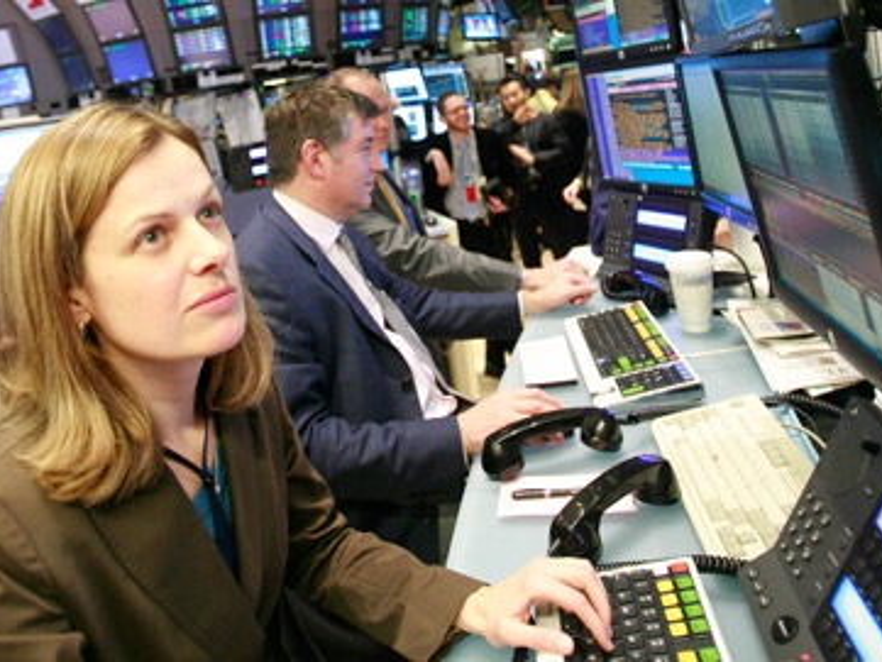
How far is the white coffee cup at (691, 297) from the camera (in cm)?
170.6
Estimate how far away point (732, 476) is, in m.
1.09
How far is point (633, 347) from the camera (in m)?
1.57
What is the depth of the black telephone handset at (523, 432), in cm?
129.1
